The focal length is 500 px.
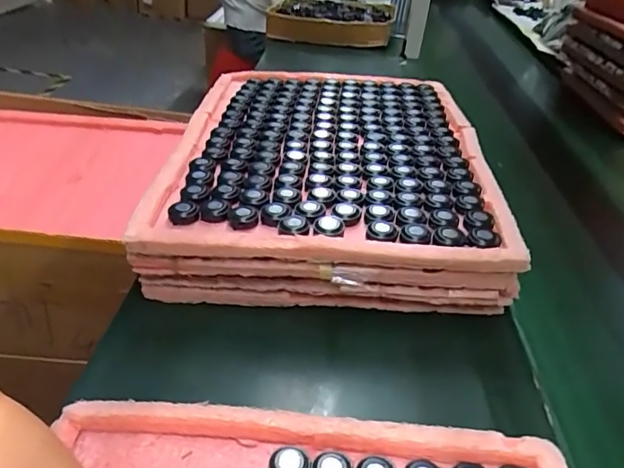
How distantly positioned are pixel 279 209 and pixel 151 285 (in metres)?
0.152

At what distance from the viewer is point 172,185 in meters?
0.533

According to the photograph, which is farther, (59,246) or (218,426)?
(59,246)

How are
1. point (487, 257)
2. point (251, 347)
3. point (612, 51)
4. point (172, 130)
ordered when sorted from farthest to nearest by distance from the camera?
1. point (612, 51)
2. point (172, 130)
3. point (251, 347)
4. point (487, 257)

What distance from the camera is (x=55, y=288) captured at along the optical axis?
0.716 metres

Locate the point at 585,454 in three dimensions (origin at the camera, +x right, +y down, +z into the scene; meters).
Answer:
(0.260, 0.210, 0.468)

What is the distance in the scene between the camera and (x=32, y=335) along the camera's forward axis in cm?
74.9

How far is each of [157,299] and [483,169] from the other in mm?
398

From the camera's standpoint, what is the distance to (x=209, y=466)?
356 mm

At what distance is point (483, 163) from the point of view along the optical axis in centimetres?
60.3

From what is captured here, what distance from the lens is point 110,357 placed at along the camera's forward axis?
0.492 metres

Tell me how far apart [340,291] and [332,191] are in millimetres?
107

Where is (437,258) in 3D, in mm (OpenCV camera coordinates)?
(113, 23, 449)

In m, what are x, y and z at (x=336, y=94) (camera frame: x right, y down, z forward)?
(0.039, -0.224, 0.808)

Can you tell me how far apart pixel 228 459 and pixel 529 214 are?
68.6cm

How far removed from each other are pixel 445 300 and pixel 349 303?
9.7cm

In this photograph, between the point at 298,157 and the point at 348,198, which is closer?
the point at 348,198

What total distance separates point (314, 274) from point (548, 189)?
0.585 m

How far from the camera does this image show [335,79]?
0.872 m

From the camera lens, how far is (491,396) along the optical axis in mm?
455

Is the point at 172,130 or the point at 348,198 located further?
the point at 172,130

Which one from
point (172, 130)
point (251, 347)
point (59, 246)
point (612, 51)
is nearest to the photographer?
point (251, 347)

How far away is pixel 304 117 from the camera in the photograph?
707 millimetres
